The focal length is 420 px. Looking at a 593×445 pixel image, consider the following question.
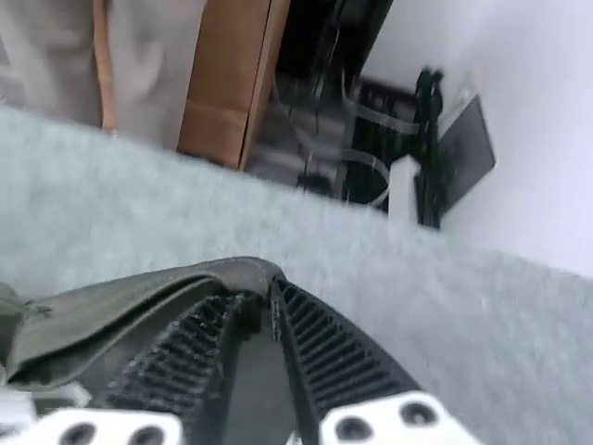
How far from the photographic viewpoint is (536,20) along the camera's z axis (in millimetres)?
820

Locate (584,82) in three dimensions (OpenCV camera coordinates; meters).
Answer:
(0.460, -0.210, 0.657)

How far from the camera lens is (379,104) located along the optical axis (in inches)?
53.90

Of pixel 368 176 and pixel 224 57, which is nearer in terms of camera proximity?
pixel 224 57

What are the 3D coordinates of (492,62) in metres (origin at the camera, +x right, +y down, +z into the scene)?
(0.459, -0.352, 0.960)

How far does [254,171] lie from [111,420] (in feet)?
3.788

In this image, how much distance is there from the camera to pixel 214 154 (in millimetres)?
1146

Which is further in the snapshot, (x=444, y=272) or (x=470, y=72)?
(x=470, y=72)

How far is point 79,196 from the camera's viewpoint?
1.012ft

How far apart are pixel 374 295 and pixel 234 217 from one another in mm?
120

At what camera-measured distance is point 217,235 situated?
0.312 meters

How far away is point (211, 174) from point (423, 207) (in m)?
0.814

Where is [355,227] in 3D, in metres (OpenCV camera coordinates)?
(0.052, 0.008, 0.337)

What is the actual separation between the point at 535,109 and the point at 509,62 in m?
0.179

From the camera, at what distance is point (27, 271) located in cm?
27.5

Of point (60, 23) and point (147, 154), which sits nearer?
point (147, 154)

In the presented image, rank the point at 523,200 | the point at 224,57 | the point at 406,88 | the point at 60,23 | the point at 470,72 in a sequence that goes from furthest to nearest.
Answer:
the point at 406,88 > the point at 470,72 > the point at 224,57 > the point at 523,200 > the point at 60,23

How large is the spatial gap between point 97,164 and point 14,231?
0.074 meters

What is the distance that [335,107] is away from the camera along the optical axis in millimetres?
1385

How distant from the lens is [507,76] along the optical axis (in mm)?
891

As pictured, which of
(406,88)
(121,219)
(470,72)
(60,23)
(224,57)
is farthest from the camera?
(406,88)

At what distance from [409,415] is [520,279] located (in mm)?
307

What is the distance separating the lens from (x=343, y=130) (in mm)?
1343
